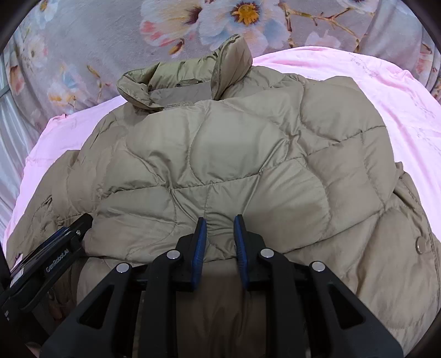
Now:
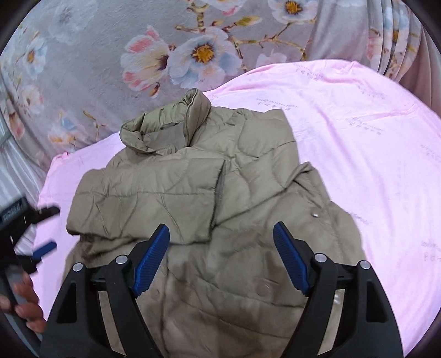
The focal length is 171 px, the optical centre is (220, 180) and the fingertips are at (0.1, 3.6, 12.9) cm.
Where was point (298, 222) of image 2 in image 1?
[409, 266]
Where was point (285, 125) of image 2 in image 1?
[367, 101]
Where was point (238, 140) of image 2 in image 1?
[300, 109]
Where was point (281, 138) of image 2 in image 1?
[371, 117]
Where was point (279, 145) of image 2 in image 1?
[369, 127]
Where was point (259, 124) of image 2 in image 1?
[332, 90]
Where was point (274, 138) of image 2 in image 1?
[360, 114]
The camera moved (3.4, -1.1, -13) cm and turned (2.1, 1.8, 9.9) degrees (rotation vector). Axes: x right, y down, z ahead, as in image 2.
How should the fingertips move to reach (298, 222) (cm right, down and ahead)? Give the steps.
Match in image 1: (409, 266)
Lens distortion: too large to triangulate
Estimated depth ≈ 16.3 cm
Right of the camera ≈ 8.2 cm
Down from the camera ≈ 4.4 cm
From the fingertips = (right, down, depth) - fingertips = (8.2, 4.4, 16.3) - (0.1, 3.6, 12.9) = (8.1, 0.8, 3.4) cm
Between the fingers? no
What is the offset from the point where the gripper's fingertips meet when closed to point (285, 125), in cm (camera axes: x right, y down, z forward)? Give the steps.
Match in image 1: (367, 101)
Lens distortion: too large to triangulate
Estimated depth ≈ 25.0 cm
Right of the camera ≈ 10.5 cm
Down from the camera ≈ -8.8 cm
From the fingertips = (right, down, depth) - fingertips = (10.5, -8.8, 25.0) - (0.1, 3.6, 12.9) = (10.4, -12.4, 12.1) cm
Between the fingers? no
